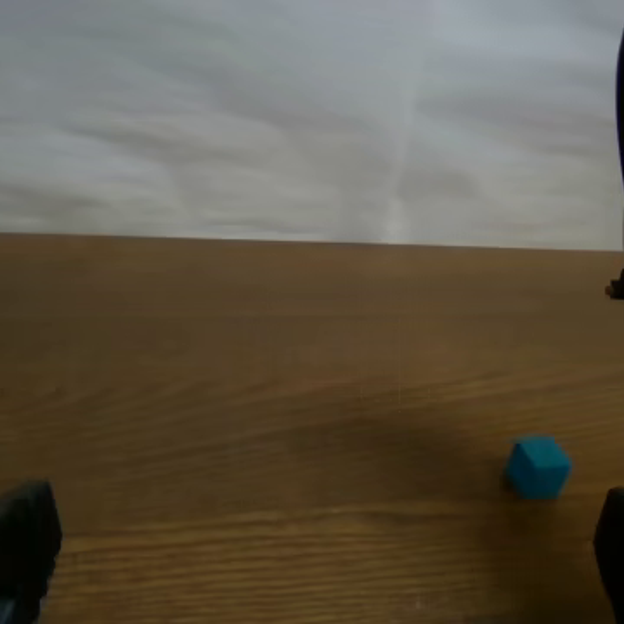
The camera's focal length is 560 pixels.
> So is the blue cube left of the fingers, or right of them?
Right.
> How much more must the gripper move forward for its fingers to be level with the blue cube in centimetres? Roughly is fine.
20 cm.
